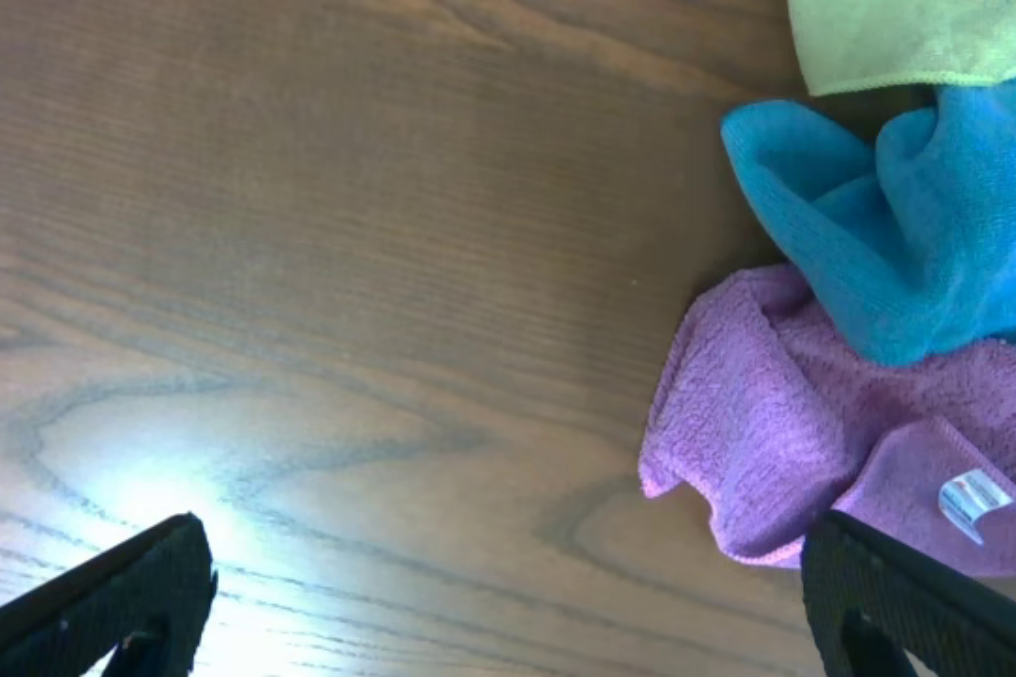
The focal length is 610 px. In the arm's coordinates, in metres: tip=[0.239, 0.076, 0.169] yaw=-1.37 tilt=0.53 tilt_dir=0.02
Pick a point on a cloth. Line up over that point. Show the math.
Cloth: pixel (939, 232)
Spot straight below the gripper: (457, 451)
Error right in the image ≈ 0.182 m
Error up in the image ≈ 0.087 m
Image right, in the arm's axes = (cos(yaw), sin(yaw)) = (cos(-1.37), sin(-1.37)) = (0.199, -0.980)
Image up, in the arm's axes = (-sin(yaw), cos(yaw)) = (0.980, 0.199)
Move = error right × image right + error up × image up = 0.182 × (0.199, -0.980) + 0.087 × (0.980, 0.199) = (0.121, -0.161) m
New position = tip + move = (0.239, 0.076) + (0.121, -0.161) = (0.360, -0.085) m
Distance to move = √(0.121² + (-0.161)²) = 0.201 m
Lined up to begin with (within 0.02 m)? 0.201 ≥ 0.02, so no
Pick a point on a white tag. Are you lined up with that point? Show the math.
White tag: pixel (973, 497)
Spot straight below the gripper: (457, 451)
Error right in the image ≈ 0.236 m
Error up in the image ≈ -0.022 m
Image right, in the arm's axes = (cos(yaw), sin(yaw)) = (cos(-1.37), sin(-1.37)) = (0.199, -0.980)
Image up, in the arm's axes = (-sin(yaw), cos(yaw)) = (0.980, 0.199)
Move = error right × image right + error up × image up = 0.236 × (0.199, -0.980) + (-0.022) × (0.980, 0.199) = (0.025, -0.236) m
New position = tip + move = (0.239, 0.076) + (0.025, -0.236) = (0.264, -0.160) m
Distance to move = √(0.025² + (-0.236)²) = 0.237 m
Lined up (within 0.02 m)? 0.237 ≥ 0.02, so no
